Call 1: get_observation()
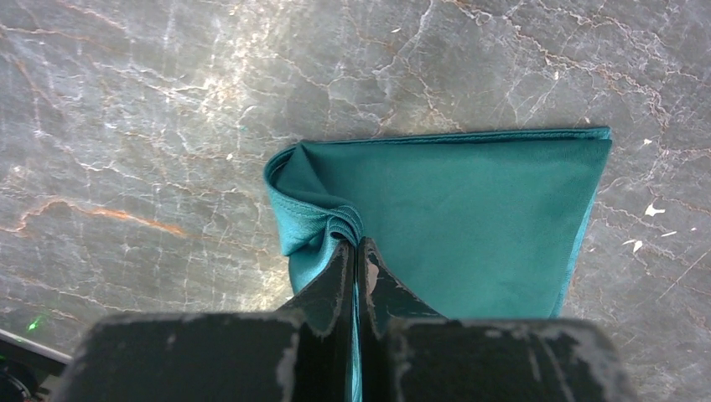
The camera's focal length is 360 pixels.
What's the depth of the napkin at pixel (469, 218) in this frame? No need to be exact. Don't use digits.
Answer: eight inches
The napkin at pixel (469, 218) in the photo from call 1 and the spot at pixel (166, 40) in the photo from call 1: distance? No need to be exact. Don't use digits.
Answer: seven inches
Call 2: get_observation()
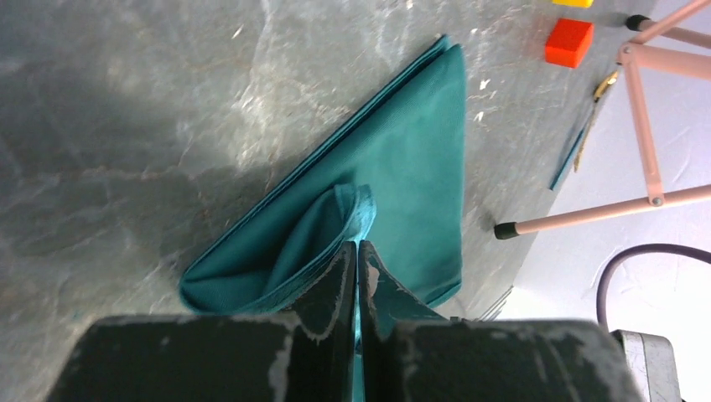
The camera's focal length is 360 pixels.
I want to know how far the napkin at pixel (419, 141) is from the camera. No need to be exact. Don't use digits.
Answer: seven inches
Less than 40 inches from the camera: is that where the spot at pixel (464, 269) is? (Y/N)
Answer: Y
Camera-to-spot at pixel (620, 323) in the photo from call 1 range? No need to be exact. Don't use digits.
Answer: ten inches
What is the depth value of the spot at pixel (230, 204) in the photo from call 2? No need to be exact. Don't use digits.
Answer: five inches
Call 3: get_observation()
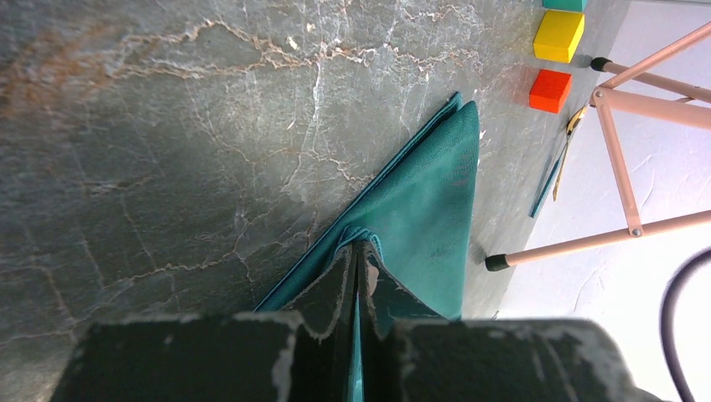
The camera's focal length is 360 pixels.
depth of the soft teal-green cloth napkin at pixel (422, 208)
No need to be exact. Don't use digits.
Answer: eight inches
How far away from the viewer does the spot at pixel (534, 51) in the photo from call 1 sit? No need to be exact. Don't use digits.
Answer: six inches
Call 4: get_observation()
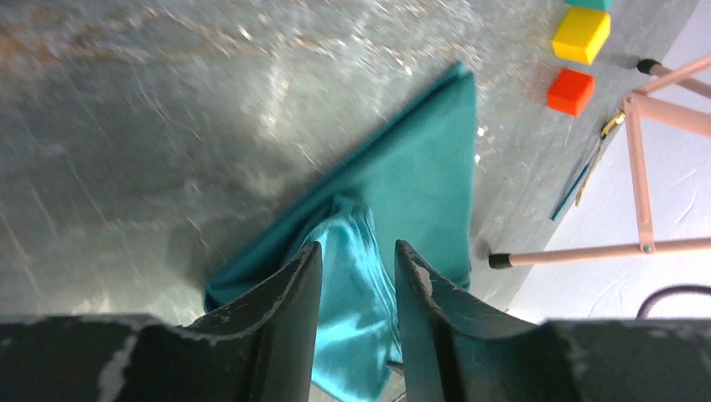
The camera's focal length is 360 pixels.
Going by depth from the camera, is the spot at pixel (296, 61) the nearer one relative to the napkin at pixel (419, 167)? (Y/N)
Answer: Y
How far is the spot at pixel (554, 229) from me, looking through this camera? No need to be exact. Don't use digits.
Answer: twenty-nine inches
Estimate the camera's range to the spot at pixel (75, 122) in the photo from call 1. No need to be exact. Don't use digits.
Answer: seven inches
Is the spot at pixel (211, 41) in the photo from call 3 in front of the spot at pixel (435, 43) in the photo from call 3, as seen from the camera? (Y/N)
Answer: Y
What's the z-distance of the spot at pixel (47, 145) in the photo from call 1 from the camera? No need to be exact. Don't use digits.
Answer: eight inches
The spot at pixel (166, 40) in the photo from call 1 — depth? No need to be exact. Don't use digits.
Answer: six inches
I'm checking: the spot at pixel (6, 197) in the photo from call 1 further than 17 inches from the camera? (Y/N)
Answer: N
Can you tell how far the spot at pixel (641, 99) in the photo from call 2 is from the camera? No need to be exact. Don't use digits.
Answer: thirteen inches
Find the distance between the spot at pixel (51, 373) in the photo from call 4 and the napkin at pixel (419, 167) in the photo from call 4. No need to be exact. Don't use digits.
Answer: seven inches
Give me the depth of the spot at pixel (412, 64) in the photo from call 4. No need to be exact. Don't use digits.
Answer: six inches
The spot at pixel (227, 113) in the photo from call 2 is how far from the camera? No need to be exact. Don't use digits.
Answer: four inches
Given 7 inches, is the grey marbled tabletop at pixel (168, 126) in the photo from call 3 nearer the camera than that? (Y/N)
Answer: Y
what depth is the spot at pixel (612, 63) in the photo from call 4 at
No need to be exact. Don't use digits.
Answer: sixteen inches
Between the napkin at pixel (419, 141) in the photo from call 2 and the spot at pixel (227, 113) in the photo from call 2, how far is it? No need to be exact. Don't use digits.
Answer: four inches
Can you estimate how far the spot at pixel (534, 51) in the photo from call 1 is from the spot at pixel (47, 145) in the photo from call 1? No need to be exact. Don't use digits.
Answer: ten inches
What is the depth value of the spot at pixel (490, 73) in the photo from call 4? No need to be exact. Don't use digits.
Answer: eight inches
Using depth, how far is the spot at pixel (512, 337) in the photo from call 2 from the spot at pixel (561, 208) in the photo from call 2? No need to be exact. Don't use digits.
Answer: thirty-three inches
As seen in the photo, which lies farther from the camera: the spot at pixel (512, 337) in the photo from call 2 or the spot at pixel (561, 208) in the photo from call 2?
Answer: the spot at pixel (561, 208) in the photo from call 2
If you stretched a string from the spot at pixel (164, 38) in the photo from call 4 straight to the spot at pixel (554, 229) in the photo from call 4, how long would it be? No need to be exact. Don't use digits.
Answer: thirty-one inches
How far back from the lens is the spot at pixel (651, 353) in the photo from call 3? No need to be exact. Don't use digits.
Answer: twenty-eight inches
